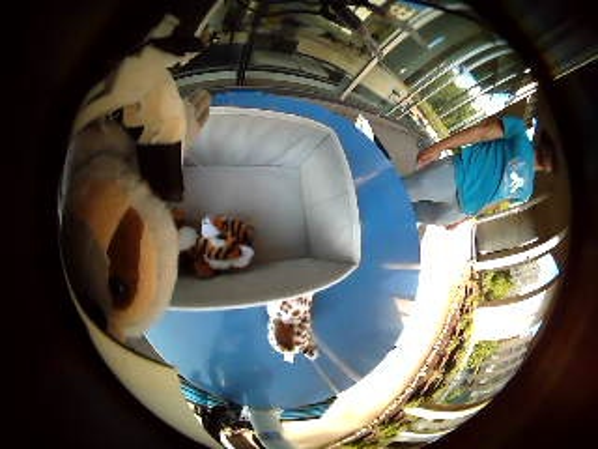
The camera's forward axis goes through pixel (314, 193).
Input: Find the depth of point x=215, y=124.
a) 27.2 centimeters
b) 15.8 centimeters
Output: b)
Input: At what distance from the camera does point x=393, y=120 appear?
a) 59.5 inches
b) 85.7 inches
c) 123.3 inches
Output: b)
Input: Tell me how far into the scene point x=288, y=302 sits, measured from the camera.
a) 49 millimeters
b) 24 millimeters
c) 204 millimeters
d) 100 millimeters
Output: c)
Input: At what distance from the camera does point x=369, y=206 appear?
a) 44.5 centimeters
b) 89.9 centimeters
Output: a)
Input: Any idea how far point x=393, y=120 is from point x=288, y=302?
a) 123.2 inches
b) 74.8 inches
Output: a)
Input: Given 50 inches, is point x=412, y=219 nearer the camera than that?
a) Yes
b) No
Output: a)
